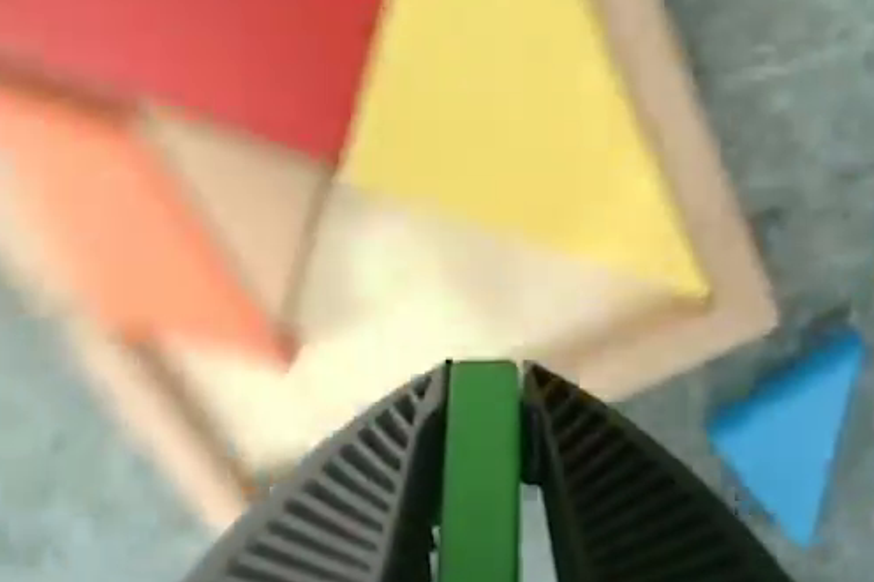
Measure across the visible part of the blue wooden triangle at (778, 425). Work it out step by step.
Physical span ≈ 2.3 cm
Edges: (721, 410), (837, 442)
Apparent span = sqrt((837 - 721)^2 + (442 - 410)^2) = 120 px
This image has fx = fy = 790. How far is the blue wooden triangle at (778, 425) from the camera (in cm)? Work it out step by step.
Distance = focal length * physical span / apparent span = 790 * 2.3 / 120 = 15.1 cm
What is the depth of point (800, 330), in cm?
16.2
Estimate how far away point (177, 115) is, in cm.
13.8
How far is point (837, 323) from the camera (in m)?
0.162
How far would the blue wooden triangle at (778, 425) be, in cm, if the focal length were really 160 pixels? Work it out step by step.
Distance = focal length * physical span / apparent span = 160 * 2.3 / 120 = 3.1 cm
